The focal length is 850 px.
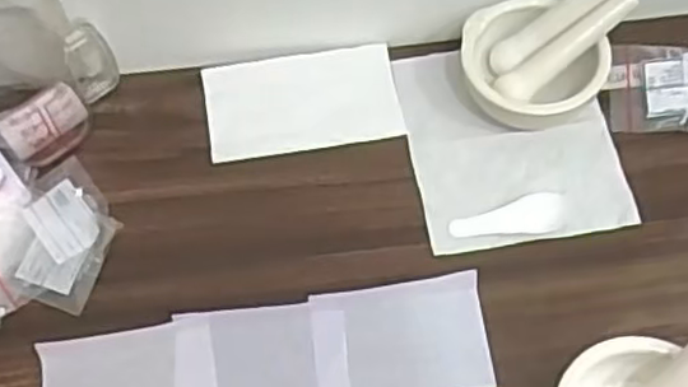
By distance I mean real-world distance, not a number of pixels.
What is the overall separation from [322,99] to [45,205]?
0.211 meters

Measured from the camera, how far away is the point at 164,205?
591 mm

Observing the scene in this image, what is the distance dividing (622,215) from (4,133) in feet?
1.401

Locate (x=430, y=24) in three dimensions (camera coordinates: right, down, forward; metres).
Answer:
(0.064, -0.125, 0.639)

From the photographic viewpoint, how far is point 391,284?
554mm

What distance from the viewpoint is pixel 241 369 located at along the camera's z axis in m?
0.531

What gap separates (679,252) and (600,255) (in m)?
0.052

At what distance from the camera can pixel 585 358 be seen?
0.483 metres

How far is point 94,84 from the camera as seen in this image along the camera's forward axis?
0.629 metres

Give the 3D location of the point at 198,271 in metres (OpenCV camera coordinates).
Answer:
(-0.100, 0.054, 0.574)

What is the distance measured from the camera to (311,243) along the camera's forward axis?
585mm

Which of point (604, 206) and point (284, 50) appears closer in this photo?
point (604, 206)

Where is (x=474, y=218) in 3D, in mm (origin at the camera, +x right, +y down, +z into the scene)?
(88, 17, 576)

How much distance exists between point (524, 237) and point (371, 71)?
0.173 metres

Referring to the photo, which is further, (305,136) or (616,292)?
(305,136)

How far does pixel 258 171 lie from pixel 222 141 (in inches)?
1.35

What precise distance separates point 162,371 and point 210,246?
9.5 cm

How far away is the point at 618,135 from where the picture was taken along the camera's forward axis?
23.92 inches

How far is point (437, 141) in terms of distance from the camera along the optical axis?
610 millimetres

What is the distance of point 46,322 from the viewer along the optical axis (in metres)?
0.547
